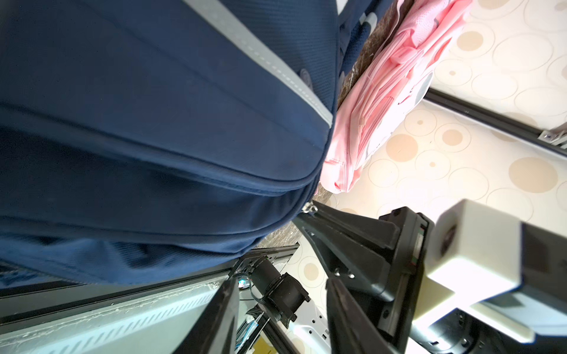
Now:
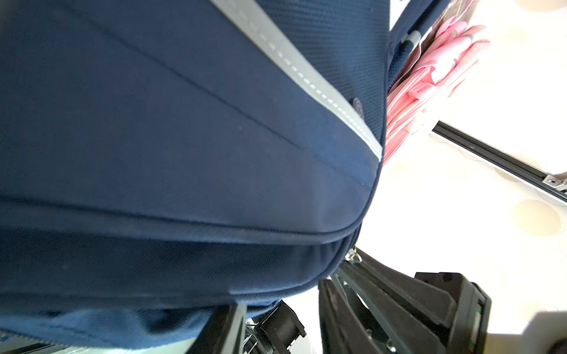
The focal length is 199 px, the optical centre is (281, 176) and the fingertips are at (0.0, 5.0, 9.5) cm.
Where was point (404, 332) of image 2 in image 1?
[356, 258]
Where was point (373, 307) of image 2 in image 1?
[330, 245]
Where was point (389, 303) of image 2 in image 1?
[343, 239]
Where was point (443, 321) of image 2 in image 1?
[388, 245]
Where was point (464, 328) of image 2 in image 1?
[407, 247]
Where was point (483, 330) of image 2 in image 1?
[425, 247]
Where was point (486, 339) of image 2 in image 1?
[426, 253]
